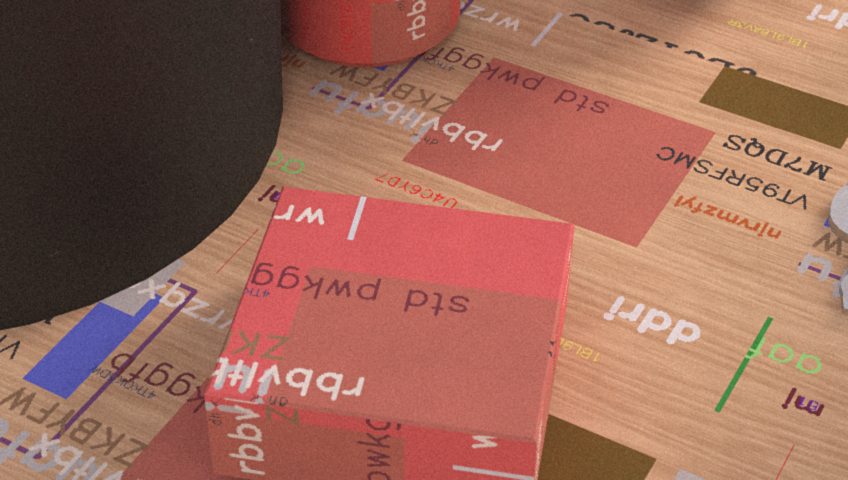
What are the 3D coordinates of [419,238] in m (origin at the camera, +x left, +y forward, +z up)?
(0.001, 0.425, 0.000)

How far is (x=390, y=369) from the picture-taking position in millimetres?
391

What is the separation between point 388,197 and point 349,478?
0.11m

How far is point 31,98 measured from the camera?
1.297 ft

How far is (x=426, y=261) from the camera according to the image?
0.42 m

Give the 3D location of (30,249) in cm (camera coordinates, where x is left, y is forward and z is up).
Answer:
(10.1, 42.6, -0.2)

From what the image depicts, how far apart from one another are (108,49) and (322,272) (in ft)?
0.25

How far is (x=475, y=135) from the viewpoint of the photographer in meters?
0.50

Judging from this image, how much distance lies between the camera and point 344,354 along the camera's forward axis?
15.53 inches

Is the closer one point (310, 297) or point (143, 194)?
point (310, 297)

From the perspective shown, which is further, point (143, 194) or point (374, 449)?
point (143, 194)

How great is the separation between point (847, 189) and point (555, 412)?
122mm

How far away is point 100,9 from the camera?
1.282 ft

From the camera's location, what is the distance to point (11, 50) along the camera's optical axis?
0.38 m

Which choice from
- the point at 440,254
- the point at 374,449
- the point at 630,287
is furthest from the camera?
the point at 630,287

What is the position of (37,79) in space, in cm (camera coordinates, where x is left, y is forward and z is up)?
(9.1, 39.2, 3.8)

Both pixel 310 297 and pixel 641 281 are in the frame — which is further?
pixel 641 281

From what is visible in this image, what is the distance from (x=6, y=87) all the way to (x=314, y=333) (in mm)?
93

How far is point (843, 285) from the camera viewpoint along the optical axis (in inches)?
17.83

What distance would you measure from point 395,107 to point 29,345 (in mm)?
139

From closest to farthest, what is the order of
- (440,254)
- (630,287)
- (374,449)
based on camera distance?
(374,449) → (440,254) → (630,287)

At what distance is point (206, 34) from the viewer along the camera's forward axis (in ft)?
1.40

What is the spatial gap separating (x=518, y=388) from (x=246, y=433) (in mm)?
65
